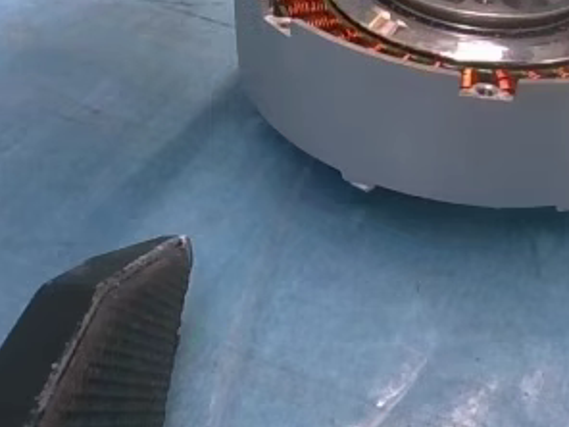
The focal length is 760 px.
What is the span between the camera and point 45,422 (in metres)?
0.066

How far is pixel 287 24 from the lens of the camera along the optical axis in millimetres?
119

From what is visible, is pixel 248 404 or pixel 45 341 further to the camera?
pixel 248 404

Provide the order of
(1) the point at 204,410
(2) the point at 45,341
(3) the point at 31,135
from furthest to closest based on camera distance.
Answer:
(3) the point at 31,135
(1) the point at 204,410
(2) the point at 45,341

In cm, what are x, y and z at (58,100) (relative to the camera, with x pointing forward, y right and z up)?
(16.0, -4.6, 2.3)

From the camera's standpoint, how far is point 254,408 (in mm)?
107

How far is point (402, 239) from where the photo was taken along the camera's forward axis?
0.428 feet

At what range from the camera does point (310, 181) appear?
141 millimetres

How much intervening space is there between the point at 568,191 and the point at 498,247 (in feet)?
0.056

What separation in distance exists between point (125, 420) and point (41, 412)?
0.064ft

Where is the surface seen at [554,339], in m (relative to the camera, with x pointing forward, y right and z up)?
(0.114, 0.042, -0.020)

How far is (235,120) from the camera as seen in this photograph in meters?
0.155

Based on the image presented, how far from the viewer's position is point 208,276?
0.125 meters

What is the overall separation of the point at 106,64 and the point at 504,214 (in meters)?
0.092

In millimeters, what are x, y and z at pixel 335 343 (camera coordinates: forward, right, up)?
(115, 8, -20)

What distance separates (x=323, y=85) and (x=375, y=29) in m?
0.016

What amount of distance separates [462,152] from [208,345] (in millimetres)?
47

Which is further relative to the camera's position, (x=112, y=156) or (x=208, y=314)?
(x=112, y=156)

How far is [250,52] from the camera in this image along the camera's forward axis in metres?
0.129

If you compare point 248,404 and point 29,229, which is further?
point 29,229

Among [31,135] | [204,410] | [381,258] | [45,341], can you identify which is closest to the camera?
[45,341]

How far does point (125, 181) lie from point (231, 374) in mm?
47

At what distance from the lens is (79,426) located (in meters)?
0.072
